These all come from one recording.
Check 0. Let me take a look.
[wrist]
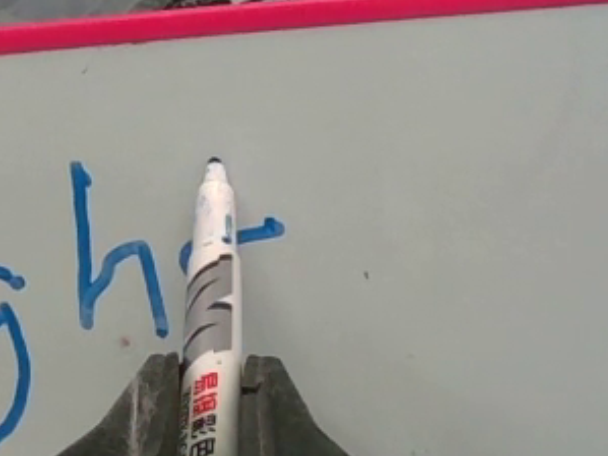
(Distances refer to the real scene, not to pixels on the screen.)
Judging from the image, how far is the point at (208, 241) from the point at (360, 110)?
Around 1.7 inches.
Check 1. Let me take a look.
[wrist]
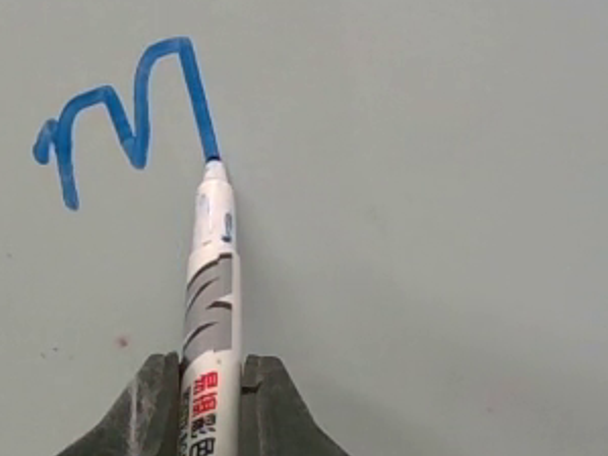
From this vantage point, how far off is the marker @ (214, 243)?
Around 6.6 inches.
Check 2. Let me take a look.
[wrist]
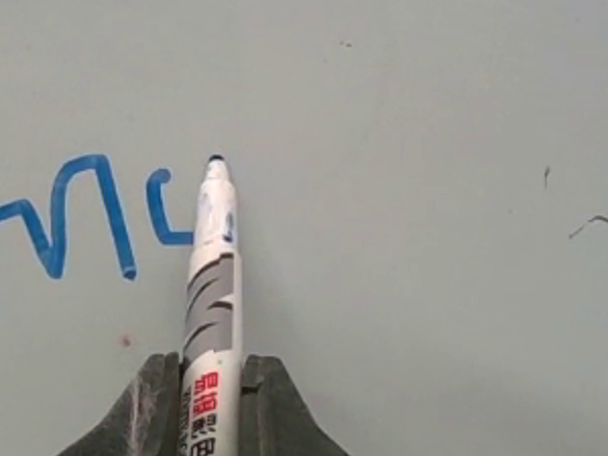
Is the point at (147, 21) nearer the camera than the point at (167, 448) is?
Nope.
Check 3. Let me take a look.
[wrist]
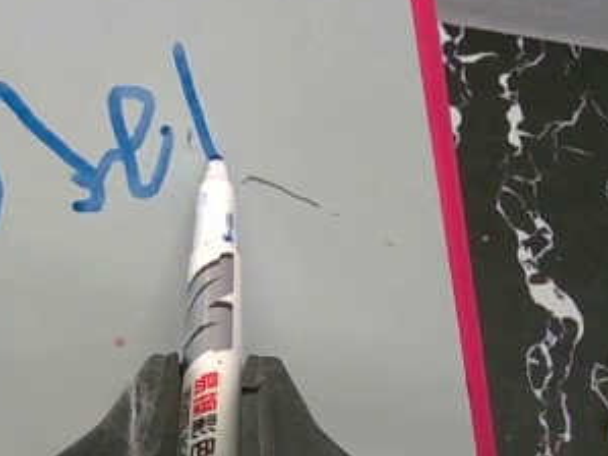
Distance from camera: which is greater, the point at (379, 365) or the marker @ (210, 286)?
The point at (379, 365).
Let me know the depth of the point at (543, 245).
Around 16.9 inches.
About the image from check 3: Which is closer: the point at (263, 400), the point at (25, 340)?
The point at (263, 400).
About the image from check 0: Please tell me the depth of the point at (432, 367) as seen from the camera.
Around 7.8 inches.
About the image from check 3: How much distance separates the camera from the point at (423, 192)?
Around 8.0 inches.
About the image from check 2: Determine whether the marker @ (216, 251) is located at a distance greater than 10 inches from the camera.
Nope.
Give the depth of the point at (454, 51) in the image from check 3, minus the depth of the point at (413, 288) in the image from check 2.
12.3 inches.
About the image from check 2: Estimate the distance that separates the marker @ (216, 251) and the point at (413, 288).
Around 1.9 inches.
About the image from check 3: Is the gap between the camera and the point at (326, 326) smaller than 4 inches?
Nope.
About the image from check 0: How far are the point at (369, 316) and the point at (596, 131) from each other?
Around 2.4 inches.
